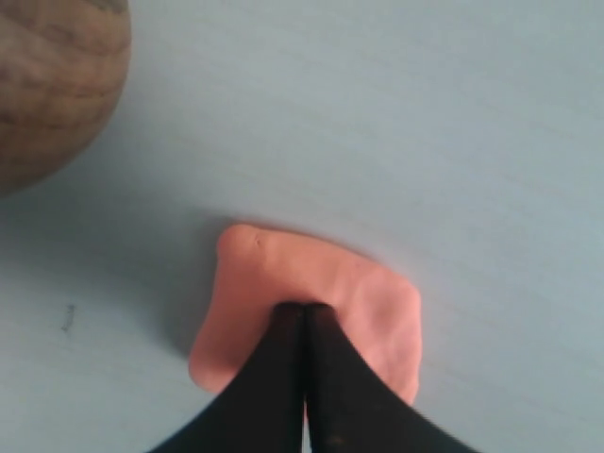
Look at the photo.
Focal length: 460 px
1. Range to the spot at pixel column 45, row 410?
13.0 cm
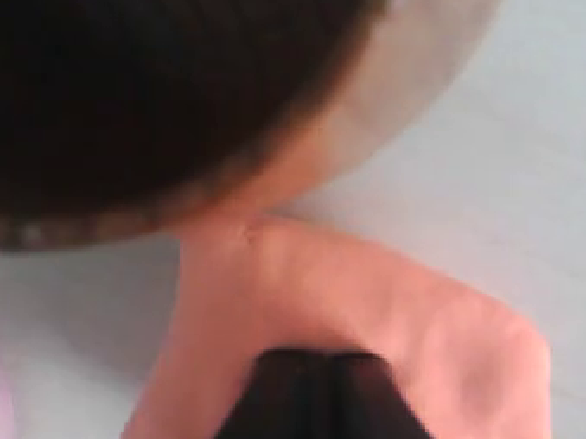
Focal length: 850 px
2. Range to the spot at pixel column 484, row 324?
12.3 cm
